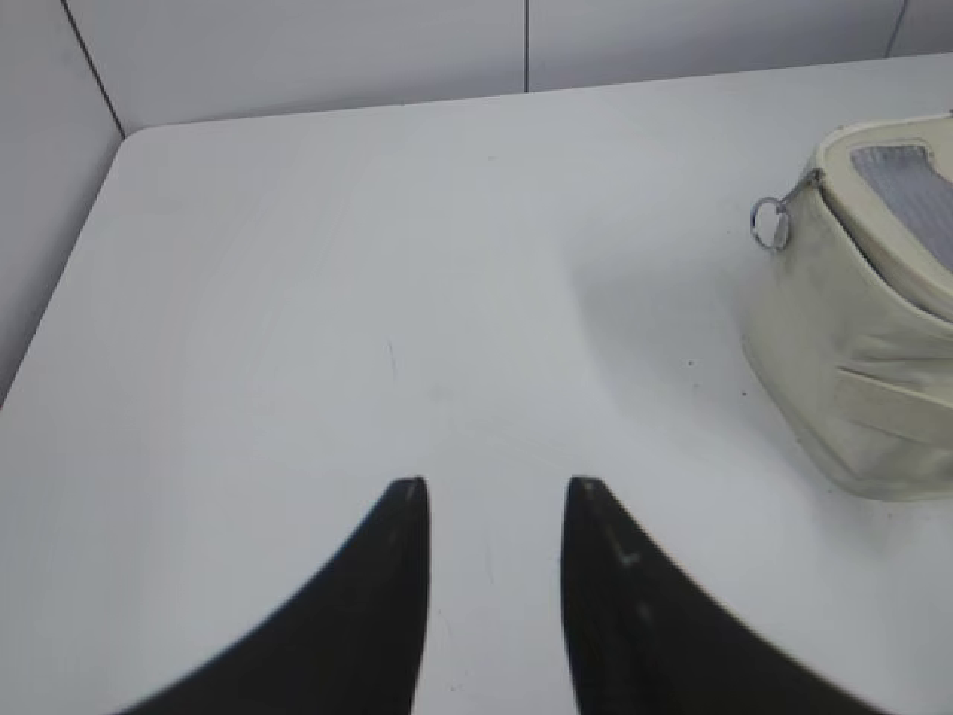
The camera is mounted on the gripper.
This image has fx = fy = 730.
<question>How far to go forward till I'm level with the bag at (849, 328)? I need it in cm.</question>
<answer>22.4</answer>
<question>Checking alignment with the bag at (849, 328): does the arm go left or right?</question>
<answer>right</answer>
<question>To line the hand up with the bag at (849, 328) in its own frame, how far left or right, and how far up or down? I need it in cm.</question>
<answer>right by 16.9; down by 4.5</answer>
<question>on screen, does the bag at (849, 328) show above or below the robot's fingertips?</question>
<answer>above</answer>
